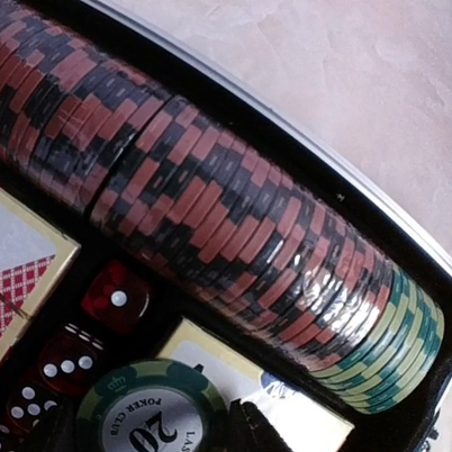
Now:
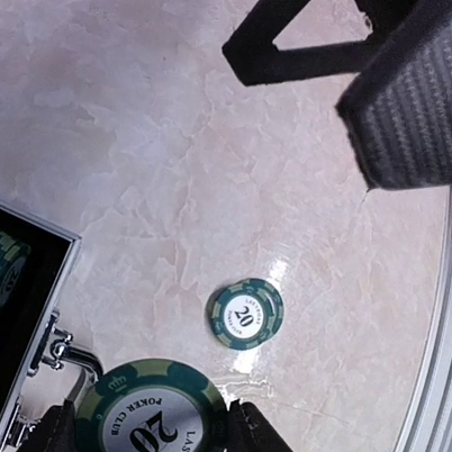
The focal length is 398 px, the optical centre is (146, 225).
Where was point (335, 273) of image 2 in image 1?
out of view
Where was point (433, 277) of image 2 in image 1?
out of view
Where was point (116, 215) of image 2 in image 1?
out of view
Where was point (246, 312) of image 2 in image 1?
out of view
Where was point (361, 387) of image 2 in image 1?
out of view
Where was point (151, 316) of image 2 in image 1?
out of view
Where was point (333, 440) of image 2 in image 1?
out of view
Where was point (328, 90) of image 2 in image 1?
out of view
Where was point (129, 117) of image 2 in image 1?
out of view
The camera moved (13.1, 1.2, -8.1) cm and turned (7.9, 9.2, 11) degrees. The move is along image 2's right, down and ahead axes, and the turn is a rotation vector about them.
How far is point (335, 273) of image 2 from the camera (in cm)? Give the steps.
Same point in image 1: out of view, so can't triangulate
Depth ≈ 25.2 cm
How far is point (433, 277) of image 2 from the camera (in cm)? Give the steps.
Same point in image 1: out of view, so can't triangulate
Depth ≈ 27.1 cm
